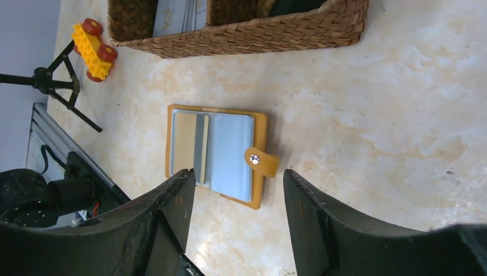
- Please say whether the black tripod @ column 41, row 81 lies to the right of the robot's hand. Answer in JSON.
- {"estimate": false}
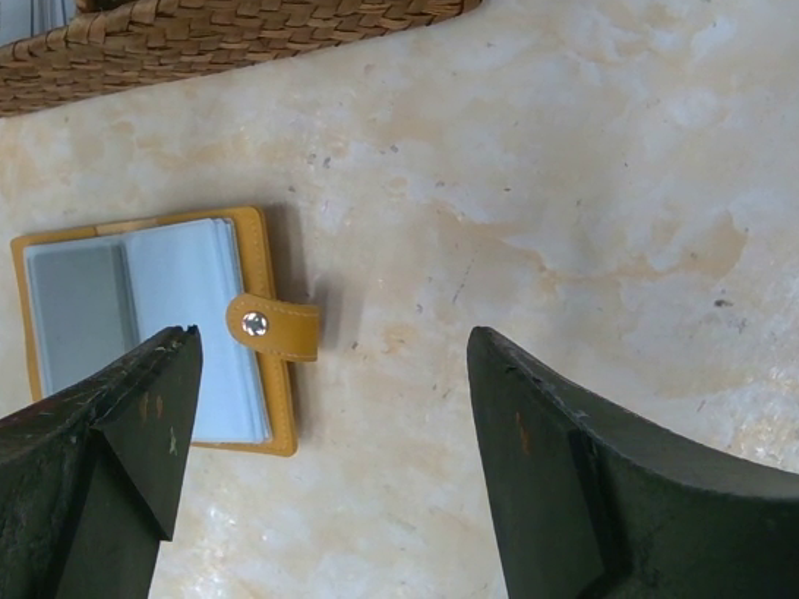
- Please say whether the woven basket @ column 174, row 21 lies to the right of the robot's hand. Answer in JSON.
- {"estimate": false}
